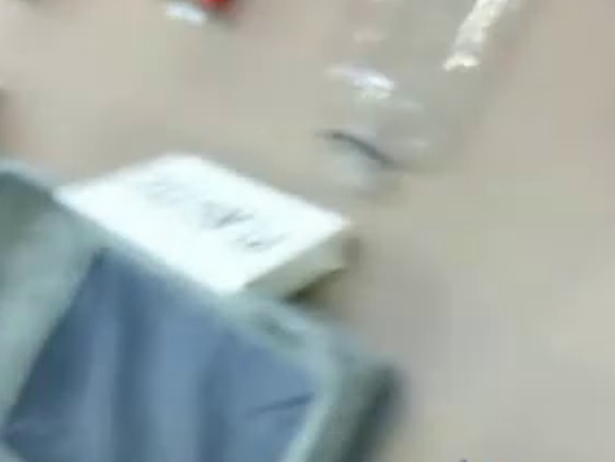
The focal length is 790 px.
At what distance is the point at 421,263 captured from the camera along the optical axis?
470 millimetres

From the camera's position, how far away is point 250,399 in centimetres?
47.4

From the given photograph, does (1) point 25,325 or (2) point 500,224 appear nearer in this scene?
(2) point 500,224

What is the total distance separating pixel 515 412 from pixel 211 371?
0.189 metres

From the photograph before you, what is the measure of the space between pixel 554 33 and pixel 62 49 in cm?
39.1

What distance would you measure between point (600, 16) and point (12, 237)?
419 mm

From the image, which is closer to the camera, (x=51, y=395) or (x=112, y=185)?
(x=112, y=185)

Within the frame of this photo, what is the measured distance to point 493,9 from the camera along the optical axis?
50.8cm

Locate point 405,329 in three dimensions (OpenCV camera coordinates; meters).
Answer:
(0.058, 0.056, 0.461)

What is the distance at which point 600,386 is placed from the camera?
0.411 metres

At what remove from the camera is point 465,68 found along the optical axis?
1.646 feet

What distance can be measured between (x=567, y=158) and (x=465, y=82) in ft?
0.276

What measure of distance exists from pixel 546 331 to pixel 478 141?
0.409 feet

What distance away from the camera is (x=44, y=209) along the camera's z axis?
0.522 meters

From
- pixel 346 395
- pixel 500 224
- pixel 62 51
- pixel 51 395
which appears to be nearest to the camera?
pixel 346 395

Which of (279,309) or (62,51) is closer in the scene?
(279,309)

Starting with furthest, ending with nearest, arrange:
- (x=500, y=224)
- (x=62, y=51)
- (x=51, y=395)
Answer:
(x=62, y=51) > (x=51, y=395) > (x=500, y=224)

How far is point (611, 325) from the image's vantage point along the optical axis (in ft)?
1.376

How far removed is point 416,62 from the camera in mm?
514

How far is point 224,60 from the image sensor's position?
0.570 meters

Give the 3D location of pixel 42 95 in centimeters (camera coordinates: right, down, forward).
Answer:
(-21.5, -11.6, 62.8)

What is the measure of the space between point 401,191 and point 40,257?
0.251m

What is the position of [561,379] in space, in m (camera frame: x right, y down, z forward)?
(0.141, 0.079, 0.420)
